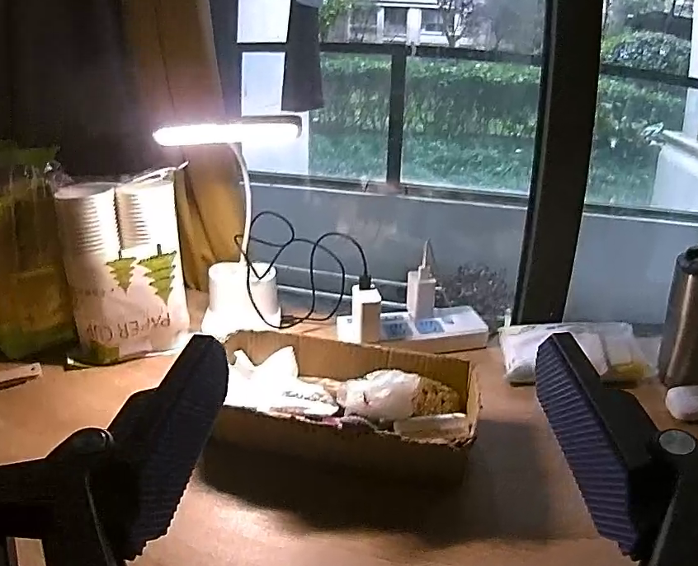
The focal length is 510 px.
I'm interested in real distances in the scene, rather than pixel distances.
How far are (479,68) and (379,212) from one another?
27.4 centimetres

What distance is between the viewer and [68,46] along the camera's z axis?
0.567m

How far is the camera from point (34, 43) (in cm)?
54.3

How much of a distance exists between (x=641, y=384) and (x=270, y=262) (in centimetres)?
53.2

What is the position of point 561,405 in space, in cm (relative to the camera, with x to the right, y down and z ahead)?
(4.7, 2.9, 10.6)

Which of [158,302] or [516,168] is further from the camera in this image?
[516,168]

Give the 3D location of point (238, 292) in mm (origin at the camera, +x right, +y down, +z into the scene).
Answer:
(-146, 15, 662)

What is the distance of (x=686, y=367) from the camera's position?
51.2cm

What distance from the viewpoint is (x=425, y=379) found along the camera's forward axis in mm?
506

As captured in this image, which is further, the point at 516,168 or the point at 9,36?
the point at 516,168

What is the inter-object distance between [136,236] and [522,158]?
21.57 inches

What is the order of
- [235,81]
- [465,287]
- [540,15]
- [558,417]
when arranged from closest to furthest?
1. [558,417]
2. [540,15]
3. [235,81]
4. [465,287]

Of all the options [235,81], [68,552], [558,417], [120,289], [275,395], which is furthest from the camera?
[235,81]

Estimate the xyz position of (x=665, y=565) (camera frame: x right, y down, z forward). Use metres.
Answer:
(0.041, 0.041, 0.051)

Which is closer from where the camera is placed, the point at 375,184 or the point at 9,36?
the point at 9,36

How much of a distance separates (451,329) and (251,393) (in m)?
0.281

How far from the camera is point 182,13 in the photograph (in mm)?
537

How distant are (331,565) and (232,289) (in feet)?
1.301

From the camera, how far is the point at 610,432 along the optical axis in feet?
0.271

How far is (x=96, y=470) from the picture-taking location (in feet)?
0.247

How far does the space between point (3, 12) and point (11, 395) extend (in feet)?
1.646

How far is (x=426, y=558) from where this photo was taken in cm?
36.2

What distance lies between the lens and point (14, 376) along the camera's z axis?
0.507 metres
